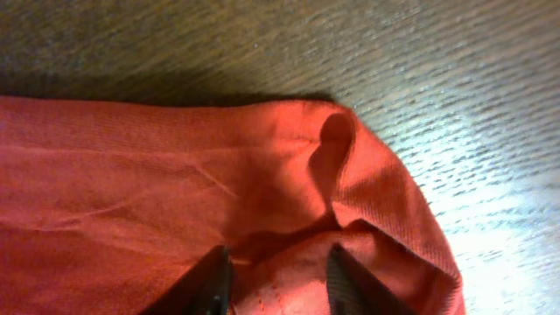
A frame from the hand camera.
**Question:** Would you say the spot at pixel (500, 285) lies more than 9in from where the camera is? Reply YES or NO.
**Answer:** NO

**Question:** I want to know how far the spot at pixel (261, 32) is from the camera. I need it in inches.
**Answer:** It's about 3.0in away.

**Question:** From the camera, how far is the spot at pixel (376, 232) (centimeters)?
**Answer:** It's roughly 8.9cm from the lens.

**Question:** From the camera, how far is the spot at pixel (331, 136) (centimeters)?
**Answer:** 8.3cm from the camera.

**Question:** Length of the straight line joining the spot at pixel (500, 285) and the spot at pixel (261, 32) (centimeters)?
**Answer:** I'd say 13.7cm.

